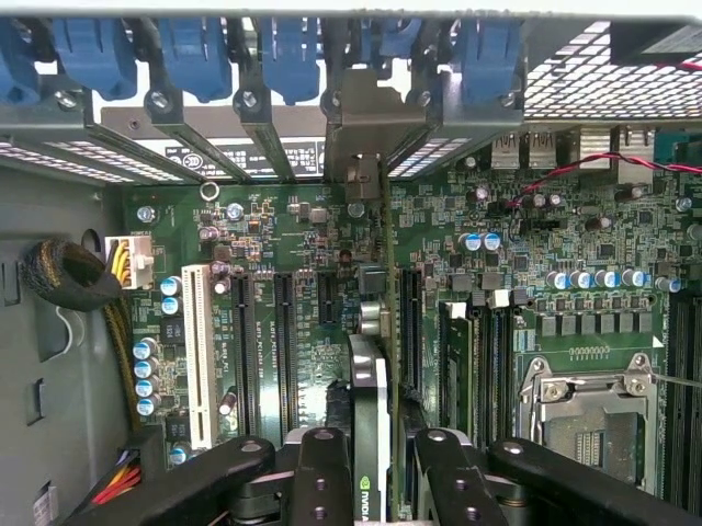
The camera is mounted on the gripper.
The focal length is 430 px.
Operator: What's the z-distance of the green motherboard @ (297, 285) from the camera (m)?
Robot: 0.212
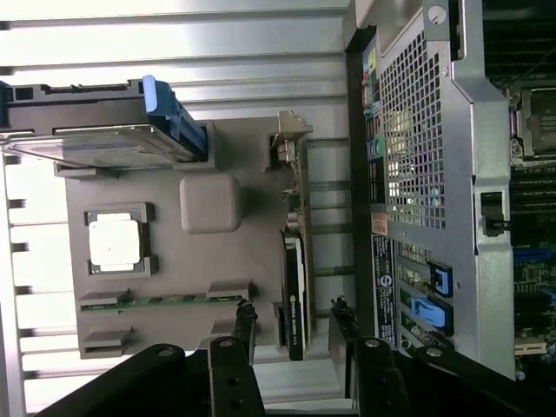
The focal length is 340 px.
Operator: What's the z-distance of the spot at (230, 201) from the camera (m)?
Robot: 0.169
